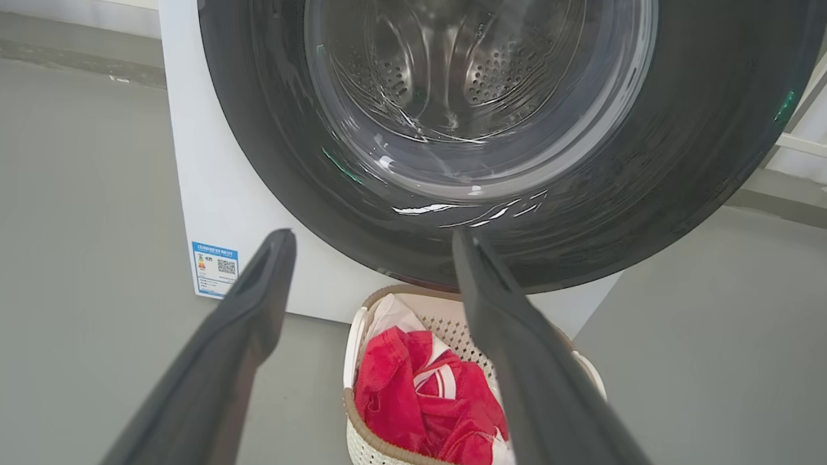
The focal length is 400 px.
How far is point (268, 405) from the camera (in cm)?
54.5
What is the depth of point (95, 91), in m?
1.224
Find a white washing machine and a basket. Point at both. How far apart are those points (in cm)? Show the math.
White washing machine: pixel (506, 62), depth ≈ 42.4 cm
Basket: pixel (379, 458), depth ≈ 39.8 cm
Difference in the image plane ≈ 43.1 cm
Depth difference = 42.4 - 39.8 = 2.6 cm
Distance = √(difference in the image plane² + depth difference²) = √(43.1² + 2.6²) = 43.2 cm
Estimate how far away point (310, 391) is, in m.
0.573
